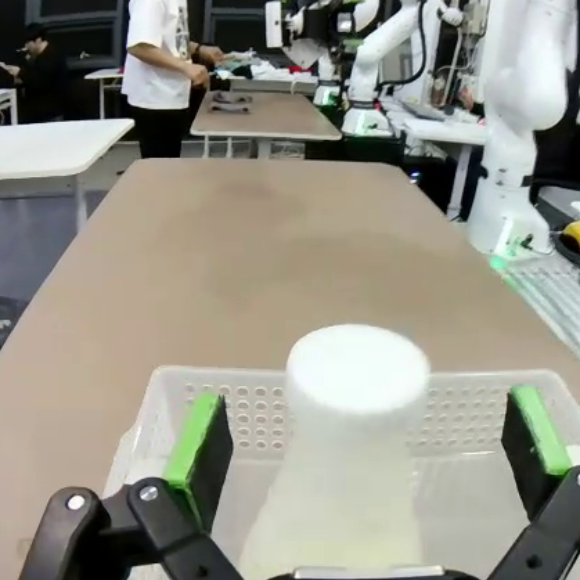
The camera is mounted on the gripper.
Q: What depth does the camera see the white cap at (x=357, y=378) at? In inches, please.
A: Close to 6.1 inches.
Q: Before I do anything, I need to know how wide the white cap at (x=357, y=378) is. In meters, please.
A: Looks like 0.045 meters.
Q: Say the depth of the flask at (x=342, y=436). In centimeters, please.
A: I'd estimate 14.8 centimeters.
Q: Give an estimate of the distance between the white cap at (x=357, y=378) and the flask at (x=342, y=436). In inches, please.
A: Best guess: 0.7 inches.
